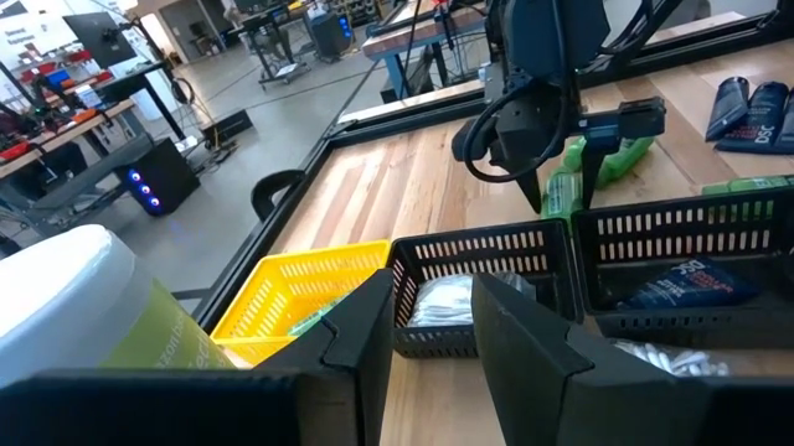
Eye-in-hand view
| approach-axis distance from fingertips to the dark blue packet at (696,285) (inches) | 6 |
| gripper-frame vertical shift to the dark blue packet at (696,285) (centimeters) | 8 down |
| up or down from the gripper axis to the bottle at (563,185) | down |
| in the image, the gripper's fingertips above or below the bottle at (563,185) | below |
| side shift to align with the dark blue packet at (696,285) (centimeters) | 20 to the right |
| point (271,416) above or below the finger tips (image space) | below |
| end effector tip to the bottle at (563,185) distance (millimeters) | 346 |
